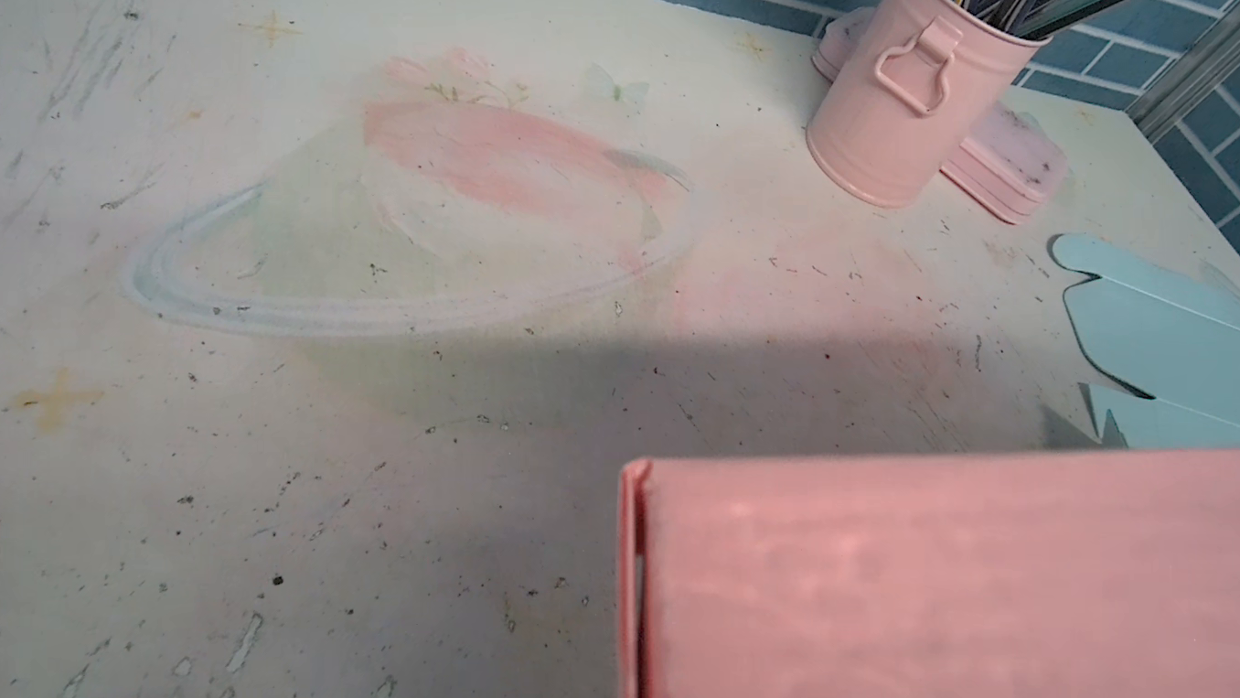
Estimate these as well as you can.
Q: 38 mm wide hole, the pencil cup pass or not
Write 1 for yes and 0 for no.
A: 0
Q: Compute the depth of the pencil cup in camera coordinates. (in millimetres) A rough figure will do.
A: 352 mm
